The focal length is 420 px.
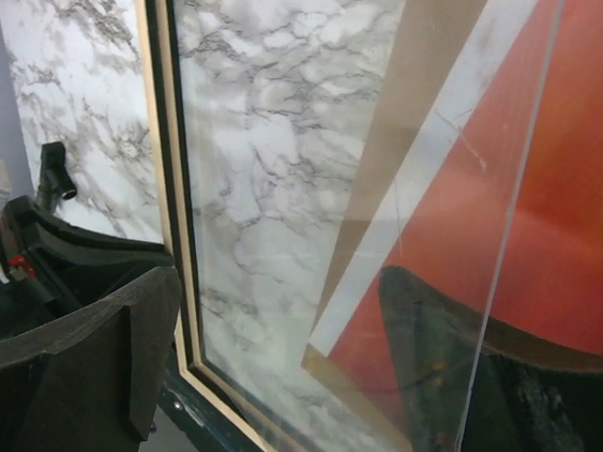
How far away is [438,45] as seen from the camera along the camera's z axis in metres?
0.178

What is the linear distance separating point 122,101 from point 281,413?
31.4 centimetres

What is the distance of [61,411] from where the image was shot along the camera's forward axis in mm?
74

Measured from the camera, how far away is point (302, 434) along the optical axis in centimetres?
34.0

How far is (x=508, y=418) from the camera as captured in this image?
0.062m

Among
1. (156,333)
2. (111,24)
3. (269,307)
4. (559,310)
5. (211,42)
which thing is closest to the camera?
(156,333)

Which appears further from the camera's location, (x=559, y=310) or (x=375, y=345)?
(x=375, y=345)

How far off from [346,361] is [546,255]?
14.4 centimetres

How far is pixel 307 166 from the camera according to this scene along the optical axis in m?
0.253

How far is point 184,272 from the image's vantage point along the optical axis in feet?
1.235

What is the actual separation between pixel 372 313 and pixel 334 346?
45 millimetres

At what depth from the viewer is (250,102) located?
27.2 centimetres

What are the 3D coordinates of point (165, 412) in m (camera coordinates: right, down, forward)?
(-0.176, 0.241, 0.540)

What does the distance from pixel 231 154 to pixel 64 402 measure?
23.9 cm

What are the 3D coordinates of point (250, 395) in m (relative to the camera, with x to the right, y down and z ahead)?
(-0.047, 0.155, 0.383)

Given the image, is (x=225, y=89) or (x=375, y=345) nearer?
(x=375, y=345)

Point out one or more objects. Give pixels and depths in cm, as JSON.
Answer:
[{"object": "frame rail", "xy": [156, 122], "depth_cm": 32.6}]

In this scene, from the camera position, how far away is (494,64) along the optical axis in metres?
0.165
